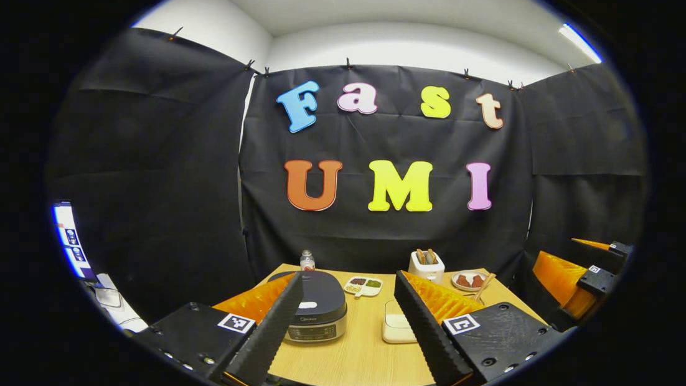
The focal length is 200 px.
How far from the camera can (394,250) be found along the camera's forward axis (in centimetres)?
95.9

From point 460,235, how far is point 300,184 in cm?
90.7

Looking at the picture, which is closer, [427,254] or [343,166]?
[427,254]

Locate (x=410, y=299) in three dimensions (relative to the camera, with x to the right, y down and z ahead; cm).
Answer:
(4.2, 7.9, 10.5)

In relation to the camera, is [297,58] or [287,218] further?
[297,58]

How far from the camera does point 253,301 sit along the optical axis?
9.4 centimetres

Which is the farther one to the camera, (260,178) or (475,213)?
(260,178)

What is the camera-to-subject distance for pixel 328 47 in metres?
1.175

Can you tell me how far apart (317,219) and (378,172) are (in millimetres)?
427

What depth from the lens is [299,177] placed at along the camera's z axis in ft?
3.442

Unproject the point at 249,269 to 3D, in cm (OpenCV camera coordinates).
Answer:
(-57.8, 52.5, 103.1)

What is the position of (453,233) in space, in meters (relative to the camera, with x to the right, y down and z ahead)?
(0.572, 0.242, 0.901)

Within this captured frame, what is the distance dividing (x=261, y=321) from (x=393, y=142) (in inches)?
40.63

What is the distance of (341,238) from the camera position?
3.281 ft

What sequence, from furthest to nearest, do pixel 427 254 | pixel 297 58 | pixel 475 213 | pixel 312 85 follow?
pixel 297 58, pixel 312 85, pixel 475 213, pixel 427 254

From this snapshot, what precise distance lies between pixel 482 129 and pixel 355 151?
75.3cm

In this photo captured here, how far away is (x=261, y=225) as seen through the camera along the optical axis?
41.88 inches

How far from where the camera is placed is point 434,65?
97.4 centimetres

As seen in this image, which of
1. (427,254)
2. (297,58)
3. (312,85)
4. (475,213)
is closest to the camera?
(427,254)

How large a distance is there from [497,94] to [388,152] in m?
0.881

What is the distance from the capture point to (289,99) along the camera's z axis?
3.397 feet

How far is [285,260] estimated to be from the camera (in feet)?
3.462

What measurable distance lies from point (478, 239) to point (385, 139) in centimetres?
79.8
